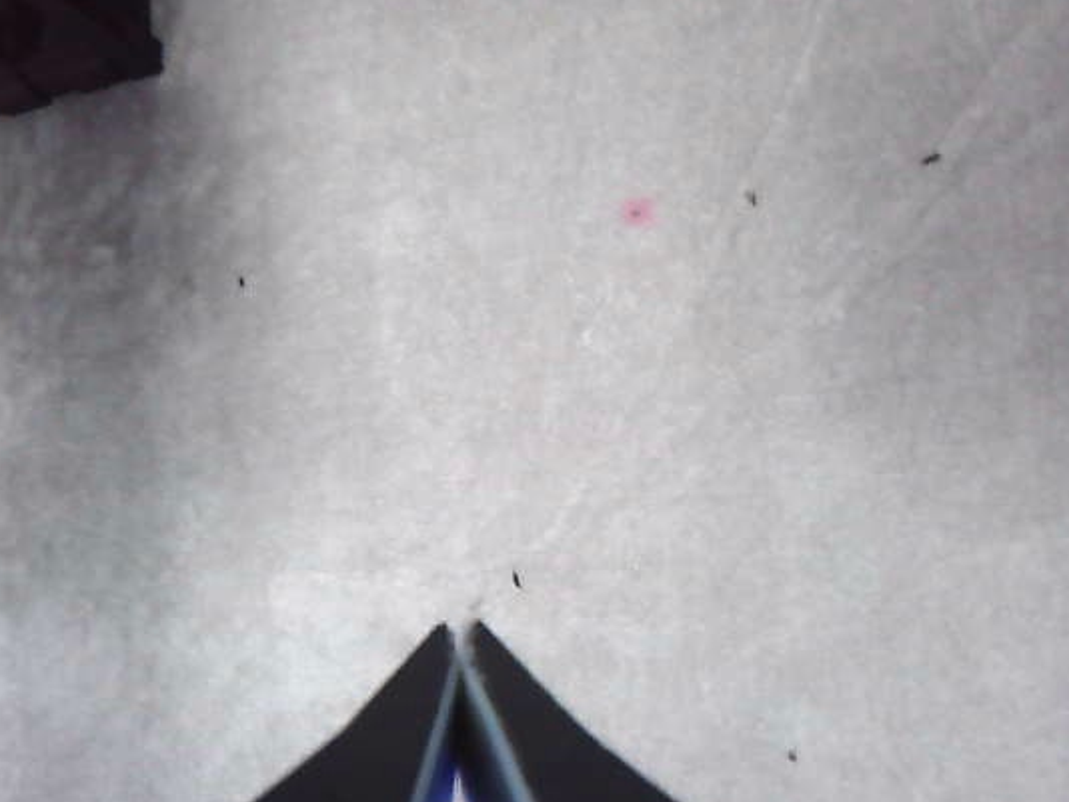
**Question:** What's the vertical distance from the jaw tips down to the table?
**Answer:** ~0.182 m.

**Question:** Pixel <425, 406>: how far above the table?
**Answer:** ~0.000 m.

